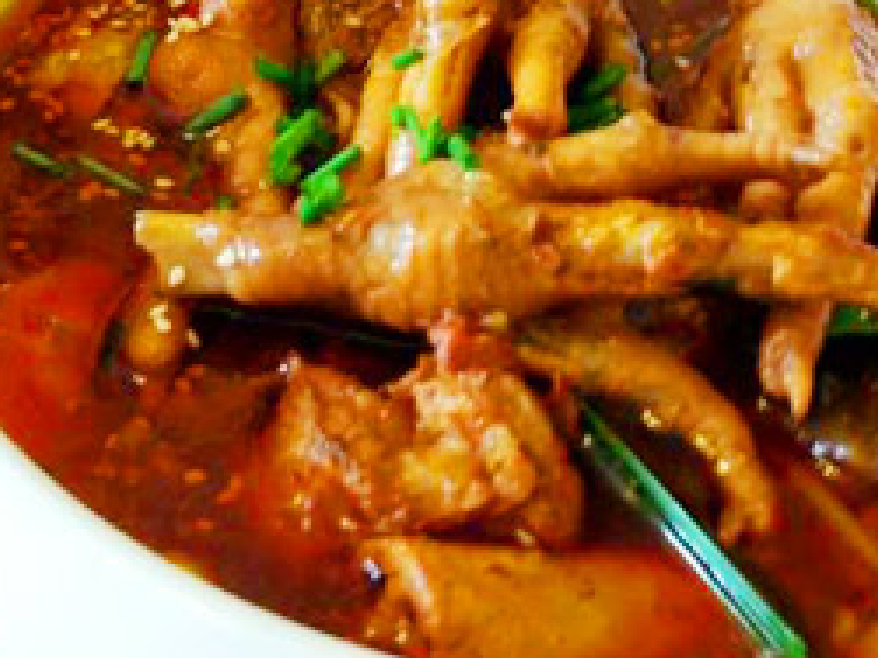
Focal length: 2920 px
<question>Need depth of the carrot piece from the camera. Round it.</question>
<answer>14 inches.</answer>
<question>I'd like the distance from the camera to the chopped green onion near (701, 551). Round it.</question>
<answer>14 inches.</answer>
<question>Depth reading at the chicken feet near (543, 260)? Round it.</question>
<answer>13 inches.</answer>
